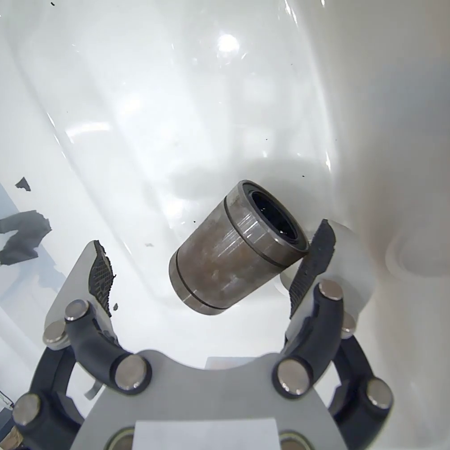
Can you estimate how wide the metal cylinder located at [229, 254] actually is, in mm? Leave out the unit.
47
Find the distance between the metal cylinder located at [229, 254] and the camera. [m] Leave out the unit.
0.106
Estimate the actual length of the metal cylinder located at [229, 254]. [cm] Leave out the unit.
8.1
